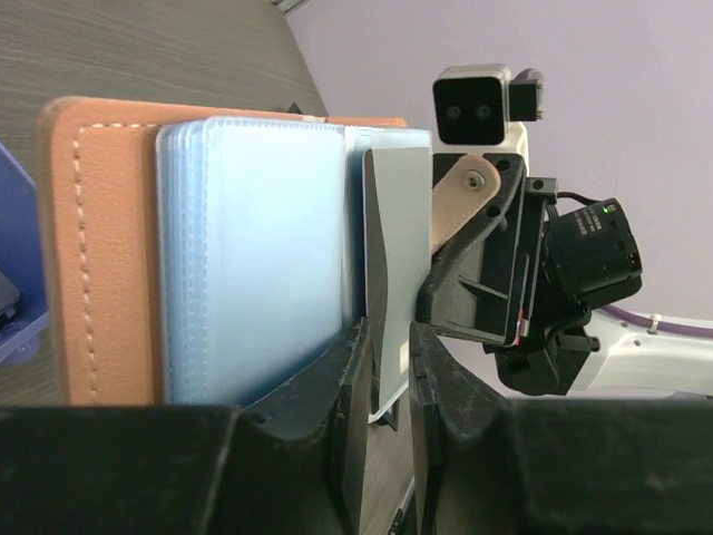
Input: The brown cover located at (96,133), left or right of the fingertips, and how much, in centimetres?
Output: Left: 4.7 cm
